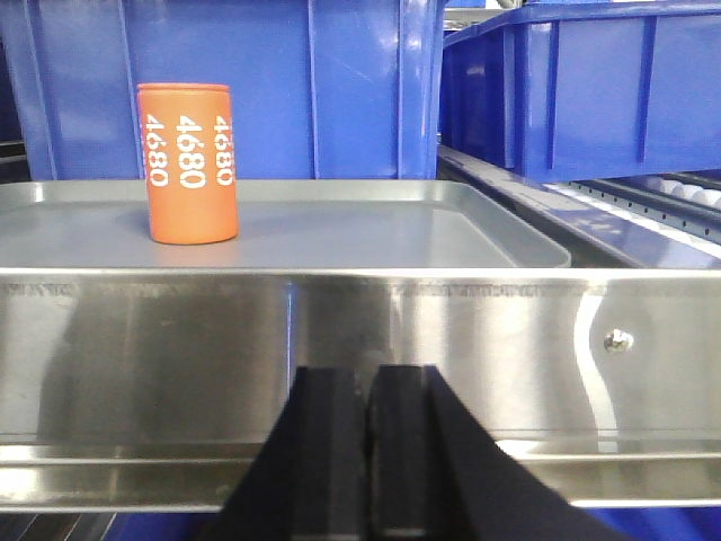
Is the blue bin at x=281, y=80 set back farther from the camera than the orange capacitor at x=188, y=163?
[A] No [B] Yes
[B]

How far away does the point at x=642, y=417 sit from the point where this was shot?
[A] 0.330 m [B] 0.213 m [C] 0.511 m
[B]

is the point at x=596, y=43 further away than 0.3 m from cam
[A] No [B] Yes
[B]

From where this photo was taken, how far away is the point at x=150, y=103?
[A] 0.076 m [B] 0.117 m [C] 0.274 m [D] 0.179 m
[C]

How far away does the point at x=552, y=220 sit from the point where this was shot?
[A] 0.608 m [B] 0.288 m
[B]

